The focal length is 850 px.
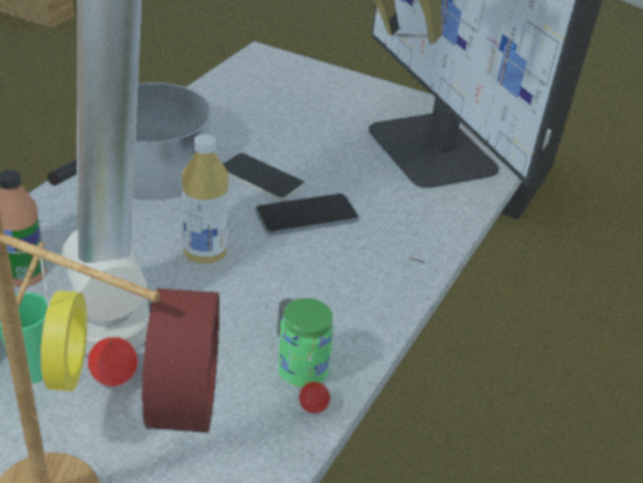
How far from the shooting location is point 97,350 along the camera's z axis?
3.422 feet

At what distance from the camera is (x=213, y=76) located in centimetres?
174.8

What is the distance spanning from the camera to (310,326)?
3.414ft

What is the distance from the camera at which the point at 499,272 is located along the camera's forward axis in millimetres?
2654

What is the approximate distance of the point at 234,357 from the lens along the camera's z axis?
1.131 meters

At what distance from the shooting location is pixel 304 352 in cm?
105.4

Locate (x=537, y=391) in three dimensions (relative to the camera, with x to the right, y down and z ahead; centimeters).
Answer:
(55.8, 39.0, 228.2)

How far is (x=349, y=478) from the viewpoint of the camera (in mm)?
2009

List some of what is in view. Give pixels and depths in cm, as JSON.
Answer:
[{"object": "bottle", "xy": [20, 226], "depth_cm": 113.4}, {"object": "jar", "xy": [306, 342], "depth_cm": 104.6}]

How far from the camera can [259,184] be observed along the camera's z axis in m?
1.439

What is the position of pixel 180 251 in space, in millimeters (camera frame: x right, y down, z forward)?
(-218, 15, 1294)
